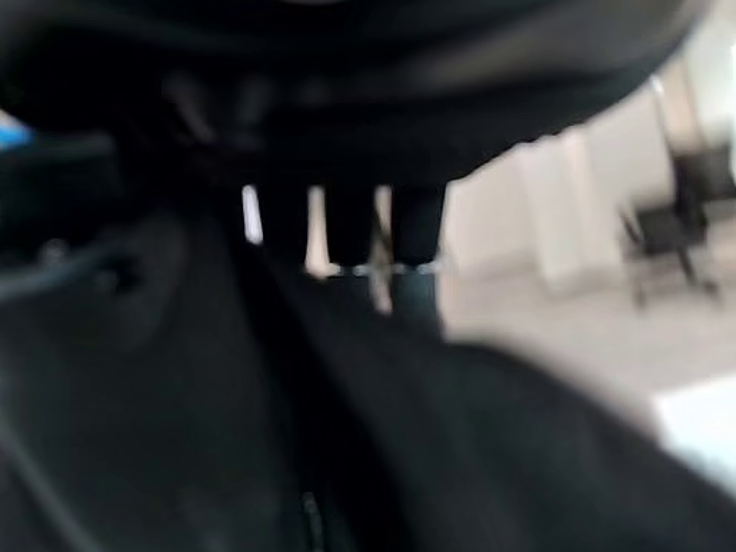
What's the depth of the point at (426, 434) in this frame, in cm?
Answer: Approx. 6 centimetres
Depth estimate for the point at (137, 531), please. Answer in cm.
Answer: Approx. 6 centimetres
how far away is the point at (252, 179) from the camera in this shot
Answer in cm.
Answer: Approx. 6 centimetres
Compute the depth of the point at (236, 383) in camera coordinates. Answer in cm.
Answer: Approx. 6 centimetres
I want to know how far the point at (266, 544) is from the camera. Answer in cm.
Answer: Approx. 7 centimetres
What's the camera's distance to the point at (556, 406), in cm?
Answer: Approx. 7 centimetres
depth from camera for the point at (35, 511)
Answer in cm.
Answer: Approx. 6 centimetres
